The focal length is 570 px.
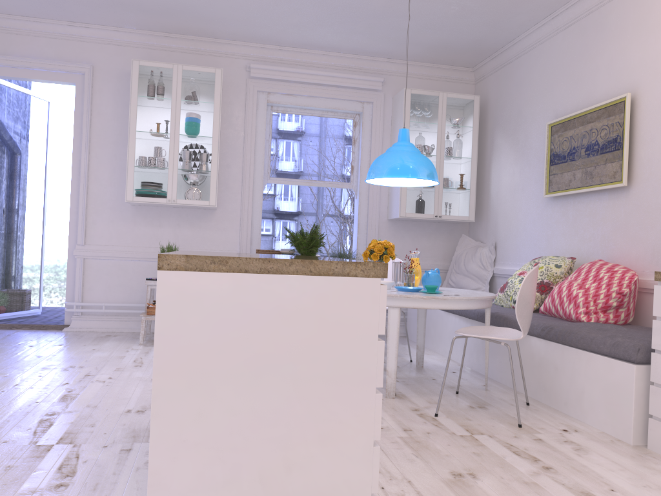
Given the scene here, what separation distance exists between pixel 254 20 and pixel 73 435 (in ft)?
13.0

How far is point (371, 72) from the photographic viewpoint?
20.0 ft

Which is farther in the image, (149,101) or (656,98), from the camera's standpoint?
(149,101)

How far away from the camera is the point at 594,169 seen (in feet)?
13.7

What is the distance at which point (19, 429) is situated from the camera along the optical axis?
2.59m

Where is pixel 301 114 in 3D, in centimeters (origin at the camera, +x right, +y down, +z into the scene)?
(-31, -142, 609)

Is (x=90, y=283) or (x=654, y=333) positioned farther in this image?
(x=90, y=283)

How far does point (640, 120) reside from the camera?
3.83m

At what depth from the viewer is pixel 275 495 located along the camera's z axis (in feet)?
5.32

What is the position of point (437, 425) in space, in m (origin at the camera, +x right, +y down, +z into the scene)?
(0.55, 0.91, 2.93)

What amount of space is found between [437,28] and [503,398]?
3.36m

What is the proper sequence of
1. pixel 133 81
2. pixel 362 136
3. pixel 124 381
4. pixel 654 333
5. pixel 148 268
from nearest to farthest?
pixel 654 333 < pixel 124 381 < pixel 133 81 < pixel 148 268 < pixel 362 136

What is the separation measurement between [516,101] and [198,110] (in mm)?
3002

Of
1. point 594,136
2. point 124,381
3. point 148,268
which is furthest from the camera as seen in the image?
point 148,268

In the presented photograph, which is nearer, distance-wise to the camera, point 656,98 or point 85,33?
point 656,98

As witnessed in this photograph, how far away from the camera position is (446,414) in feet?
10.4

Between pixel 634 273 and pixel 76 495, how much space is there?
3.32 metres

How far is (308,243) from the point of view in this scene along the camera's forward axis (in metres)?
5.37

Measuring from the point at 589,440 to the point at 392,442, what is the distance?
3.25 feet

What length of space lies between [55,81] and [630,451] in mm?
5588

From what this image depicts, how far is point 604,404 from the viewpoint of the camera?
2956mm

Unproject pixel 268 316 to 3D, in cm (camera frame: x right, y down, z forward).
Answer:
(-17, 19, 162)

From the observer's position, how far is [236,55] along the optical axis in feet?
19.0
